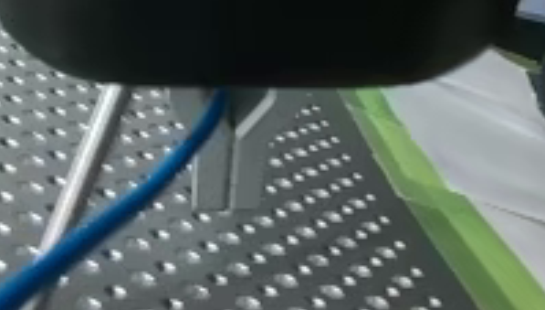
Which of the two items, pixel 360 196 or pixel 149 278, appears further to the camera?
pixel 360 196

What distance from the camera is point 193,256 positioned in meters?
0.305

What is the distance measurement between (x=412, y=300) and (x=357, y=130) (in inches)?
6.79

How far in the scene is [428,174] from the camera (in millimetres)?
484

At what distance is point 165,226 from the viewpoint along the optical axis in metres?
0.312

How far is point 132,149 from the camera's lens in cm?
35.8

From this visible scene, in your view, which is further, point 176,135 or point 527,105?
point 527,105

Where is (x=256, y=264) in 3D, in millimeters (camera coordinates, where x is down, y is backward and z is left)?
(41, -317, 6)

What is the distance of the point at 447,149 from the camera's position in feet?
1.801

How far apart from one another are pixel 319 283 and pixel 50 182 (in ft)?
0.360

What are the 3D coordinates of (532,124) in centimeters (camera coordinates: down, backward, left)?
(-2.7, -77.8, -22.9)

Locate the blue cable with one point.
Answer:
[31,289]

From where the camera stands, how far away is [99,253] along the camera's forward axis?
0.915 ft

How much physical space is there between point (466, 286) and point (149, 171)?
14.8cm

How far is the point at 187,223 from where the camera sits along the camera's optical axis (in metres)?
0.323

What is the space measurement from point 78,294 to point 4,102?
123mm

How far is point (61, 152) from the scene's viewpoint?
32.9cm

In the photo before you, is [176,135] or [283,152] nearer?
[176,135]
